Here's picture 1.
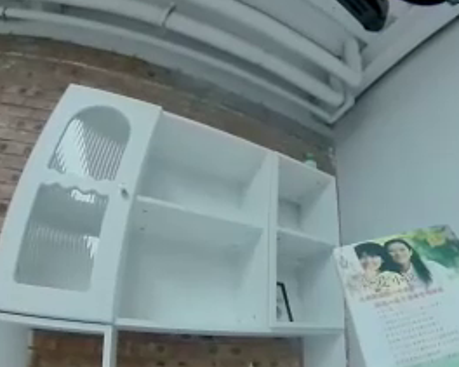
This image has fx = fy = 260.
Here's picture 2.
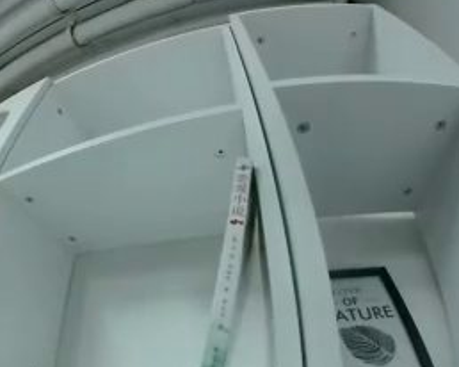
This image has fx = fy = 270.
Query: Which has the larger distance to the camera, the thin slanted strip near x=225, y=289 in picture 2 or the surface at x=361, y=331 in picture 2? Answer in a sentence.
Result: Given the thin slanted strip near x=225, y=289 in picture 2 and the surface at x=361, y=331 in picture 2, the farther one from the lens is the surface at x=361, y=331 in picture 2.
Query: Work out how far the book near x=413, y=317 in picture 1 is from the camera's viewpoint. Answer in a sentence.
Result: The book near x=413, y=317 in picture 1 is at a depth of 6 inches.
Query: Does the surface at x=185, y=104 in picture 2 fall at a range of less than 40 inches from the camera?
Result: Yes
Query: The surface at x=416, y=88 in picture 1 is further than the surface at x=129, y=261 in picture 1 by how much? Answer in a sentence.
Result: The surface at x=416, y=88 in picture 1 is more remote from the camera than the surface at x=129, y=261 in picture 1 by 15 inches.
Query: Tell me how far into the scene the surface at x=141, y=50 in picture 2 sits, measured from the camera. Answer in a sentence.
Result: The camera sees the surface at x=141, y=50 in picture 2 at a depth of 22 inches.
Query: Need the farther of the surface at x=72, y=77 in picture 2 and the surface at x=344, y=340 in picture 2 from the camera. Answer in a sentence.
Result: Comparing how far the surface at x=72, y=77 in picture 2 and the surface at x=344, y=340 in picture 2 are from the camera, the farther is the surface at x=72, y=77 in picture 2.
